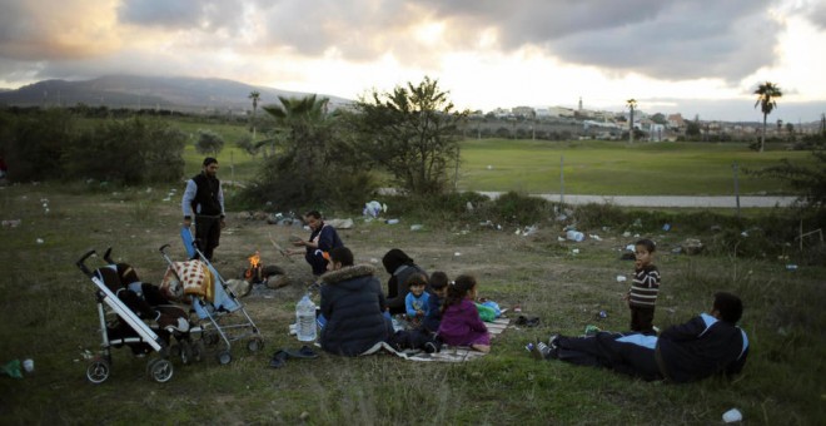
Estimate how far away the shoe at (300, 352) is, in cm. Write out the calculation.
Edges: (286, 352), (318, 352)
Real span across the line of sight ≈ 30.3 cm
Apparent span = 318 − 286 = 32 px
Focal length ≈ 620 px
Depth = focal length × real span ÷ apparent span = 620 × 30.3 ÷ 32 = 587.1 cm
